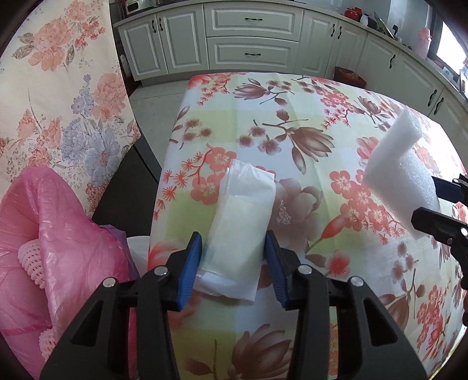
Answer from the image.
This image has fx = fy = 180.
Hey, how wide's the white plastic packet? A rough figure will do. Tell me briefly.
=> 4 centimetres, roughly.
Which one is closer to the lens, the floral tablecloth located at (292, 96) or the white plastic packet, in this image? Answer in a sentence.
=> That would be the white plastic packet.
